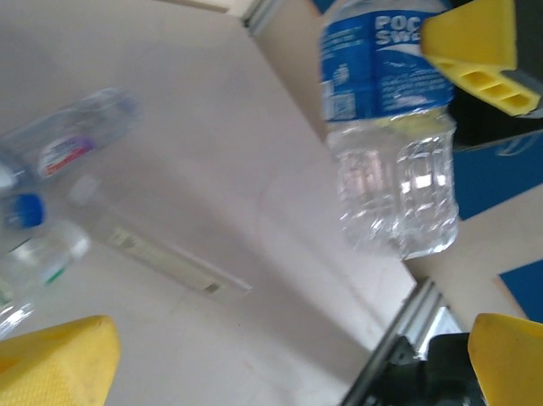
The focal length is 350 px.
wrist-cam end effector alignment to the blue label at pixel 377,73: Right: 0.04 m / up: 0.06 m
fingertip plane to the blue label at pixel 377,73: 0.10 m
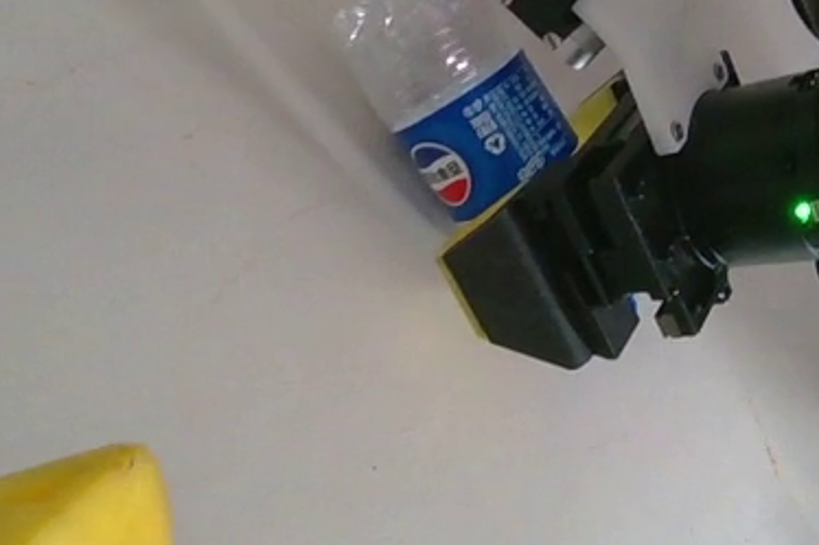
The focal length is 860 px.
fingertip plane to the blue-labelled bottle: 0.21 m
